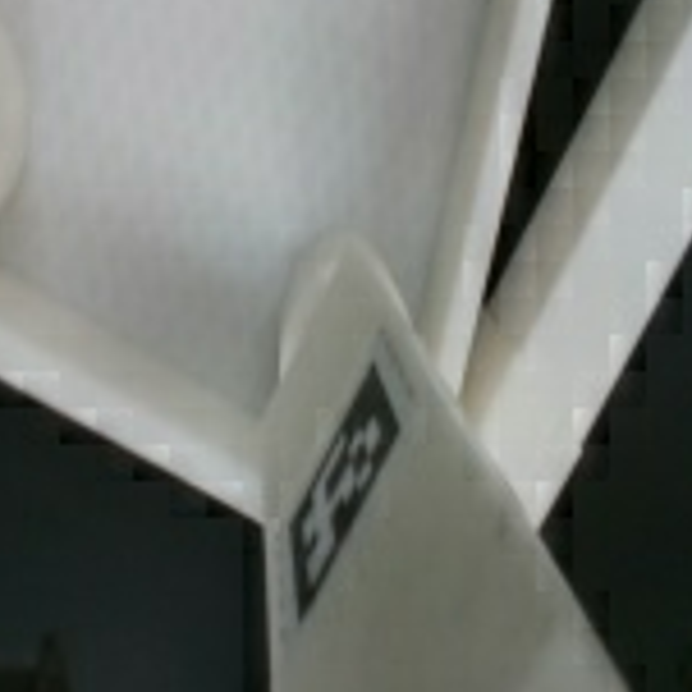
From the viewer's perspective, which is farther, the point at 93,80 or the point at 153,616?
the point at 153,616

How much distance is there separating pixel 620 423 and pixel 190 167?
12.5cm

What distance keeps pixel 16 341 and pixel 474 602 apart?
0.13m

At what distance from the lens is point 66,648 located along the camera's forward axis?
0.662ft

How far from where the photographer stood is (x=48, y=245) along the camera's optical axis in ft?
0.60

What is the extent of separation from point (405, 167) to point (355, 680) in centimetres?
11.5

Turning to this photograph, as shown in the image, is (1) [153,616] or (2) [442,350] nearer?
(2) [442,350]

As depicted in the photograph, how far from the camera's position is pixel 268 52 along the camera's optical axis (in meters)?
0.18

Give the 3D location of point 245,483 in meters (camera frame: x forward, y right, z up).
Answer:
(0.172, -0.024, -0.018)

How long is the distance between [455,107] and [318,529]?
0.317ft

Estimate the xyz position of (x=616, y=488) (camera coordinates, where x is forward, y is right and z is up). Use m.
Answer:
(0.208, 0.076, -0.023)

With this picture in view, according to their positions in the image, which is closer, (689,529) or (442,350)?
(442,350)

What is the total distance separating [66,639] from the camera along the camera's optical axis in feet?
0.66

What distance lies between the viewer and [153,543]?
200mm

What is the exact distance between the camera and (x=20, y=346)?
166 mm

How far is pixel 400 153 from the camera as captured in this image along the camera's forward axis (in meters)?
0.19

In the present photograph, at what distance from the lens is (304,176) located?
0.19m

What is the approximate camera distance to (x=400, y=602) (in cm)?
8.4

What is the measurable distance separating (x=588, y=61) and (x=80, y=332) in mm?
137

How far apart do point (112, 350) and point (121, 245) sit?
1.6 centimetres

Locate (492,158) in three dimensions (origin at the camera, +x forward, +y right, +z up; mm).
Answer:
(165, 33, 24)
